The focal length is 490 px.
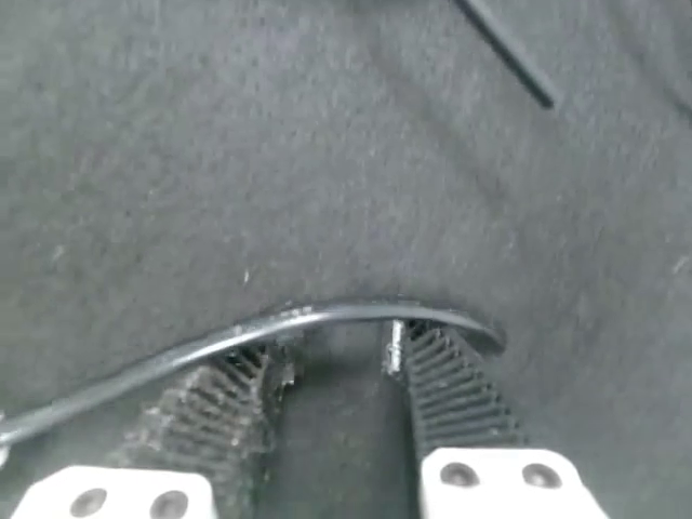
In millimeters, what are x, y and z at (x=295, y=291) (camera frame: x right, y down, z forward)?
(-11, 10, 122)

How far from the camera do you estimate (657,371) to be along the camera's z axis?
14.4 centimetres

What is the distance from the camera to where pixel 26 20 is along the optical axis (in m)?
0.108

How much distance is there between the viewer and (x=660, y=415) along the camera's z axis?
0.476 feet

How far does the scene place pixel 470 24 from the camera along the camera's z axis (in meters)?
0.129

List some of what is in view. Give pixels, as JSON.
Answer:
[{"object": "black cord", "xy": [346, 309]}]

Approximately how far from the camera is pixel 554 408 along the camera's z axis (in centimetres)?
13.9

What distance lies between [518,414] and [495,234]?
2.18 inches

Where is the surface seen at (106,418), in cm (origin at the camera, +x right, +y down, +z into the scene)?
(-5.3, 3.8, 11.2)

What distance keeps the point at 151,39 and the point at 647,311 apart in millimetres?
150

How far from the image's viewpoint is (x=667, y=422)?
14.5 cm

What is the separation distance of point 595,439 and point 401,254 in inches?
3.12

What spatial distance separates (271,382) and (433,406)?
3.4 centimetres

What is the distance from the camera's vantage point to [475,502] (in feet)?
0.229

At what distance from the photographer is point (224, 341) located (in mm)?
107

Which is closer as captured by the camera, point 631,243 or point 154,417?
point 154,417

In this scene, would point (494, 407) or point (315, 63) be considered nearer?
point (494, 407)

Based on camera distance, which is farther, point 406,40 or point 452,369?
point 406,40
